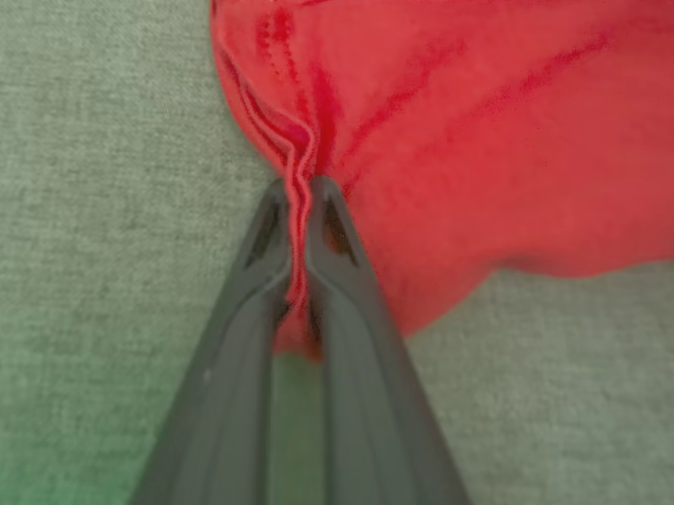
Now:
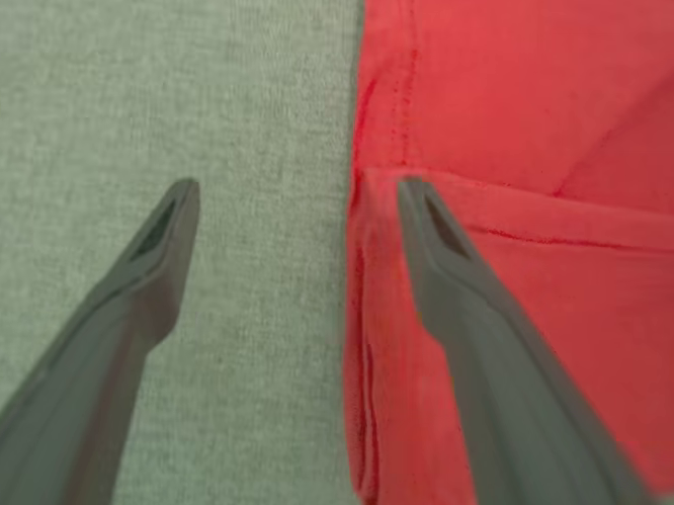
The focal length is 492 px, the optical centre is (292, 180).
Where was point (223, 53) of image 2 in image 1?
out of view
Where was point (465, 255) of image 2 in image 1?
moved
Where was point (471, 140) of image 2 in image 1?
hidden
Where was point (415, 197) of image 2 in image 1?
moved
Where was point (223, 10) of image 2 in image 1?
out of view
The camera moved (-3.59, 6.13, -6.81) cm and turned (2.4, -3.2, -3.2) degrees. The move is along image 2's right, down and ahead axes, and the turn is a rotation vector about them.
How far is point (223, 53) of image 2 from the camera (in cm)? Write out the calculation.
Match in image 1: out of view, so can't triangulate
Depth ≈ 15.8 cm
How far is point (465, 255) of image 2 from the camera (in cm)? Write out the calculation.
Match in image 1: it moved, so can't triangulate
Depth ≈ 8.5 cm
